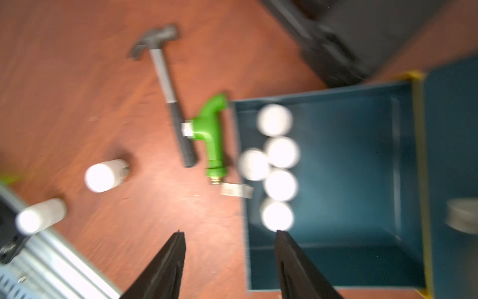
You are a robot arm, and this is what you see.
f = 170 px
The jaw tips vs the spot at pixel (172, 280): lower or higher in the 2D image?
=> Higher.
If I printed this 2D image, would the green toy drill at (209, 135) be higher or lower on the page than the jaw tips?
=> Higher.
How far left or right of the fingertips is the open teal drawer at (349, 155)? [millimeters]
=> 148 mm to the right.
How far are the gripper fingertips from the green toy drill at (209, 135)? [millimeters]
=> ~130 mm.
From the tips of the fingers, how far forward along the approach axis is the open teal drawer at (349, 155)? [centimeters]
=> ~12.7 cm.
